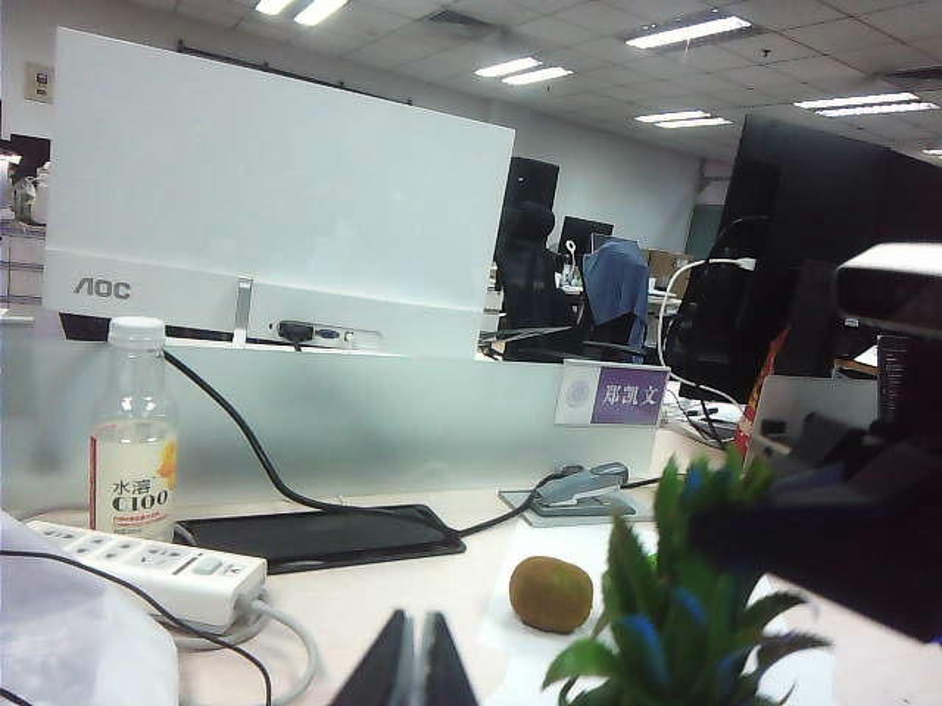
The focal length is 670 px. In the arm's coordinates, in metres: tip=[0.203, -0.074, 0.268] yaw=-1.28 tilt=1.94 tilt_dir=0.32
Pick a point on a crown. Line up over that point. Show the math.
Crown: pixel (670, 618)
Going straight down, the gripper lands: below the image
Error right in the image ~ 0.079 m
Error up in the image ~ 0.126 m
Image right, in the arm's axes = (cos(yaw), sin(yaw)) = (cos(-1.28), sin(-1.28)) = (0.287, -0.958)
Image up, in the arm's axes = (-sin(yaw), cos(yaw)) = (0.958, 0.287)
Move = error right * image right + error up * image up = 0.079 * (0.287, -0.958) + 0.126 * (0.958, 0.287) = (0.143, -0.040) m
New position = tip + move = (0.203, -0.074) + (0.143, -0.040) = (0.346, -0.114) m
Length of the move = sqrt(0.143**2 + (-0.040)**2) = 0.148 m
Lined up already (within 0.02 m)? 0.148 >= 0.02, so no
